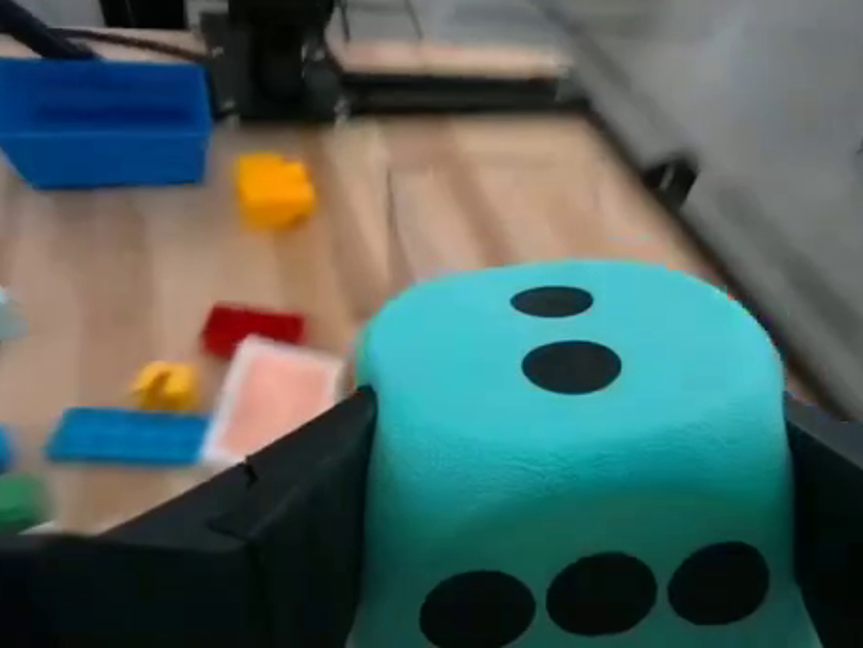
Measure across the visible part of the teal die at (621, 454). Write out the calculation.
True size: about 6.2 cm
Edges: (372, 454), (788, 454)
Apparent size = 788 - 372 = 416 px
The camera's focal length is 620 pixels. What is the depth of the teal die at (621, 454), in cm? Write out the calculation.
Distance = focal length * true size / apparent size = 620 * 6.2 / 416 = 9.2 cm
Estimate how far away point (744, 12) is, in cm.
427.2
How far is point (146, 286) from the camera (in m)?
0.452
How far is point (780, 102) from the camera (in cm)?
340.7
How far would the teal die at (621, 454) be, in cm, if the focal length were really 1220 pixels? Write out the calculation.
Distance = focal length * true size / apparent size = 1220 * 6.2 / 416 = 18.2 cm
